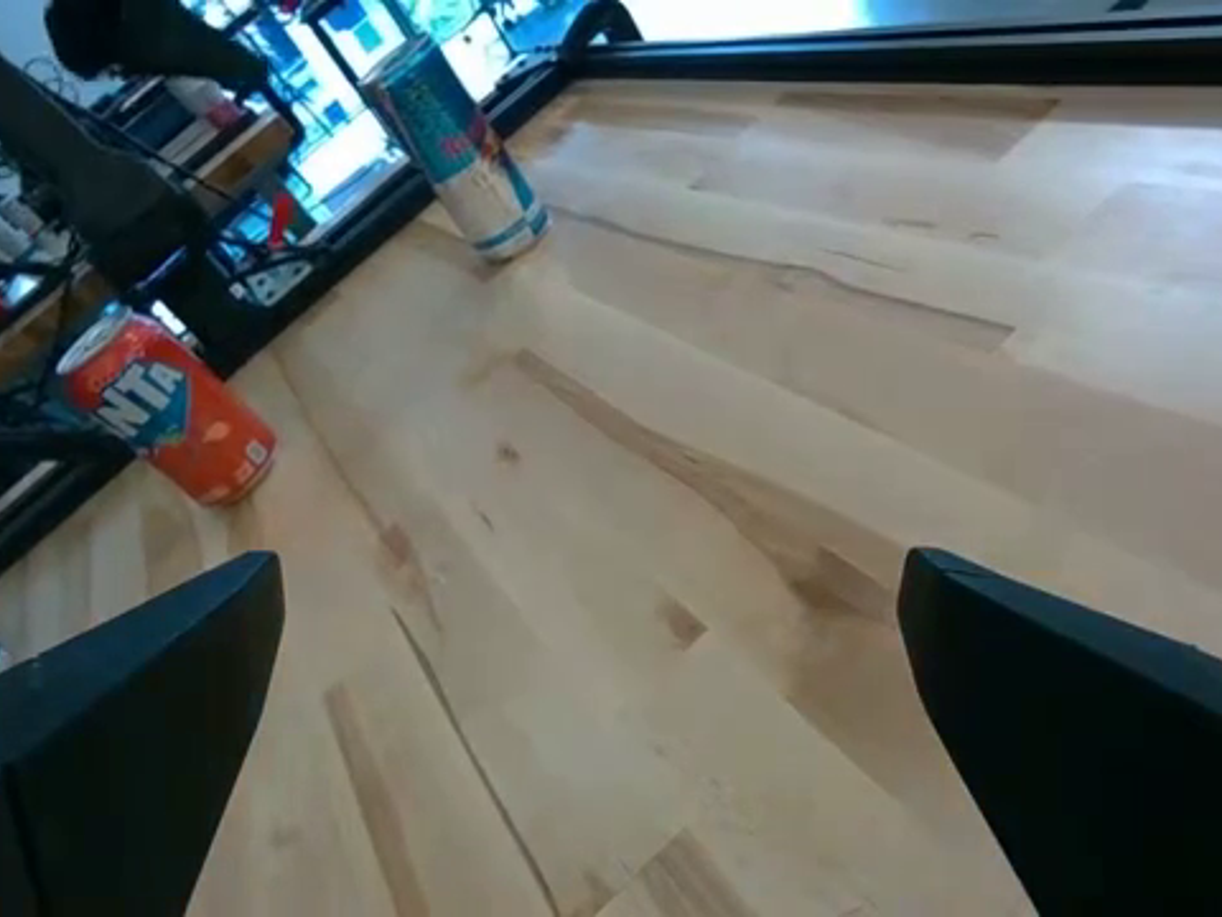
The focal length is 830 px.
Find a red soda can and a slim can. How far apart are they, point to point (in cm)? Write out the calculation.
Red soda can: pixel (166, 406), depth ≈ 47.7 cm
Slim can: pixel (456, 141), depth ≈ 50.0 cm
Gap across the image ≈ 23.1 cm
Depth gap = 50.0 - 47.7 = 2.3 cm
Distance = sqrt(gap across the image^2 + depth gap^2) = sqrt(23.1^2 + 2.3^2) = 23.2 cm
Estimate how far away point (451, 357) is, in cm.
49.6
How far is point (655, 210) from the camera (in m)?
0.483
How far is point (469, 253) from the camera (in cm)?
59.5
